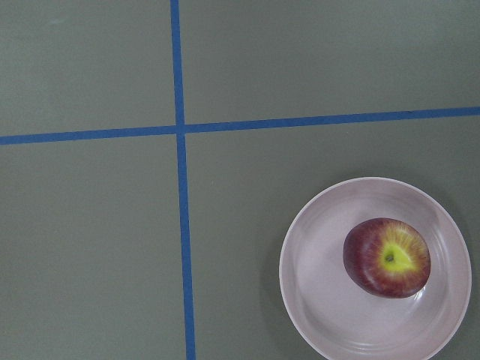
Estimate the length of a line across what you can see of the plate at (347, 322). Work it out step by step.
Actual size ~ 20.2 cm
Opposite edges: (279, 268), (470, 268)
Apparent size = 470 - 279 = 191 px
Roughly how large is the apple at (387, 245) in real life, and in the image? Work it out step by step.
Actual size ~ 7.2 cm
Opposite edges: (384, 296), (389, 218)
Apparent size = sqrt((389 - 384)**2 + (296 - 218)**2) = 78 px
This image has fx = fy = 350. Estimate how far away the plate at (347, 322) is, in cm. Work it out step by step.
Distance from the camera = focal length * actual size / apparent size = 350 * 20.2 / 191 = 37.0 cm
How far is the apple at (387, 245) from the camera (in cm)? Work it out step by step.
Distance from the camera = focal length * actual size / apparent size = 350 * 7.2 / 78 = 32.3 cm
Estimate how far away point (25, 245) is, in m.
0.394
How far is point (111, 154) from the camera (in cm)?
40.4
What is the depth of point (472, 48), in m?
0.415
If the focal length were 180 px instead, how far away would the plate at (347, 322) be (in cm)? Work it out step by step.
Distance from the camera = focal length * actual size / apparent size = 180 * 20.2 / 191 = 19.0 cm
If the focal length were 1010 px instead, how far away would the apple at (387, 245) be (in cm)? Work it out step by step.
Distance from the camera = focal length * actual size / apparent size = 1010 * 7.2 / 78 = 93.2 cm
